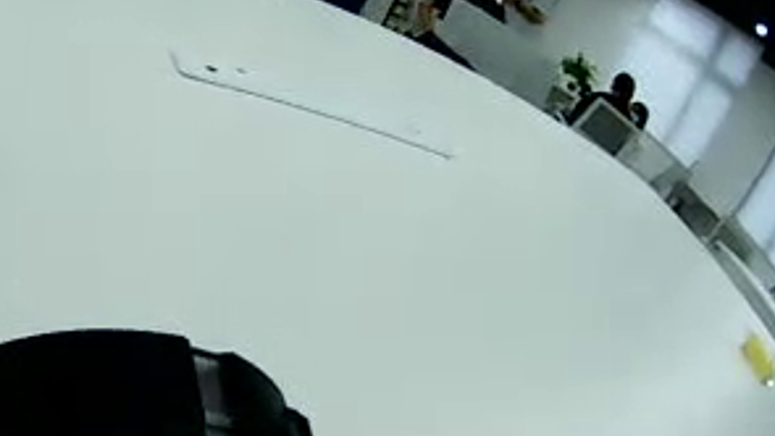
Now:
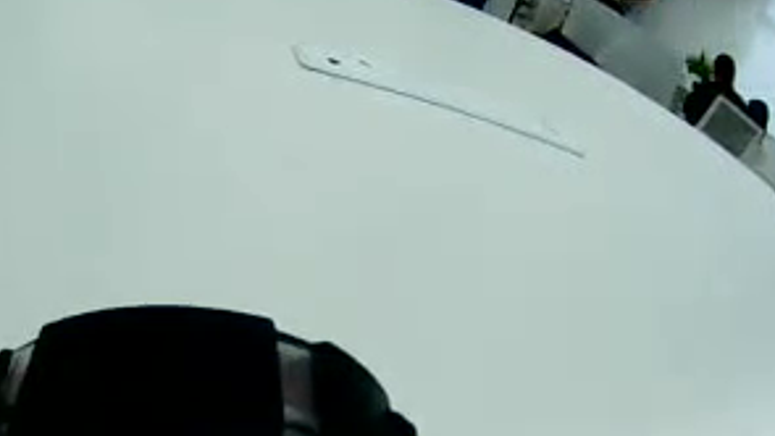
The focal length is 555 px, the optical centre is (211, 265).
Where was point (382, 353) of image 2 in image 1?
[265, 352]
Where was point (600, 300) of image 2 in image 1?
[467, 296]
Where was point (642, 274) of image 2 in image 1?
[509, 270]
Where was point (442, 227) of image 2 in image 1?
[316, 232]
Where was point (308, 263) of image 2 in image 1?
[193, 271]
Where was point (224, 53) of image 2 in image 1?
[108, 63]
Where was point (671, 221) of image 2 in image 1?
[539, 219]
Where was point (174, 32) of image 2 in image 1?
[60, 41]
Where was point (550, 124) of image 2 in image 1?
[420, 129]
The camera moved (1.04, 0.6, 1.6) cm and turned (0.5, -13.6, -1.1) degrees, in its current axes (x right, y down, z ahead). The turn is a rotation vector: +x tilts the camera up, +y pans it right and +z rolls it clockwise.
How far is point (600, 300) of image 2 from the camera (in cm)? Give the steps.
Same point in image 1: (467, 296)
Lens distortion: too large to triangulate
Estimated depth ≈ 26.4 cm
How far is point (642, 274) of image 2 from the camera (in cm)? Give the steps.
Same point in image 1: (509, 270)
Lens distortion: too large to triangulate
Estimated depth ≈ 30.3 cm
